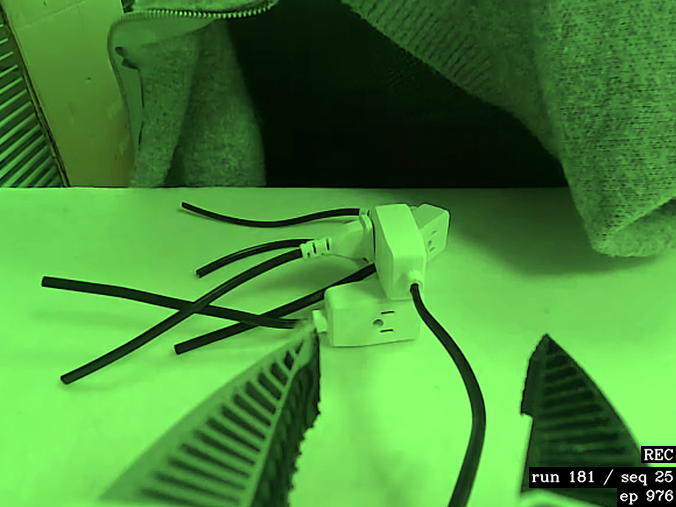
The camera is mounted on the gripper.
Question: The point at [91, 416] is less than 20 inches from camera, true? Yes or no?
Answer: yes

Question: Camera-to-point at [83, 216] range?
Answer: about 14.9 inches

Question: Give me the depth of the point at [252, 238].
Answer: about 14.0 inches

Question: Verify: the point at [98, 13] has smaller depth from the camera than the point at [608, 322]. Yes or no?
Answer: no

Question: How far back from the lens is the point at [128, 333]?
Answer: about 11.0 inches

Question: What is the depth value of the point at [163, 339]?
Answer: about 10.9 inches

